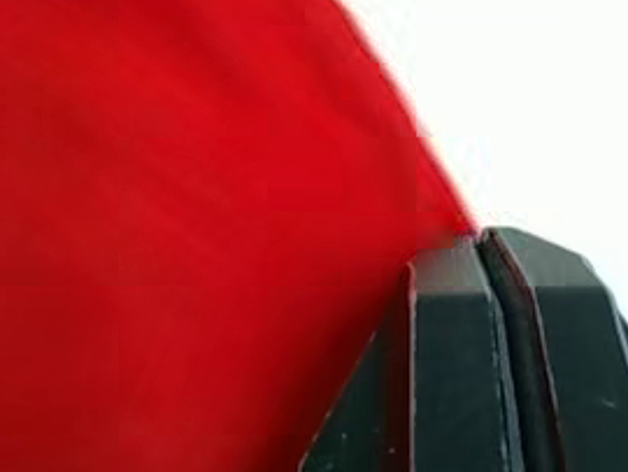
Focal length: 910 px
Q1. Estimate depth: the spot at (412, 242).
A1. It's roughly 9.7 cm from the lens.

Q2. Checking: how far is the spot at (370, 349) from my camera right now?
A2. About 7.2 cm from the camera.

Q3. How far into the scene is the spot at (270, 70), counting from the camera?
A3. I'd estimate 10.5 cm.

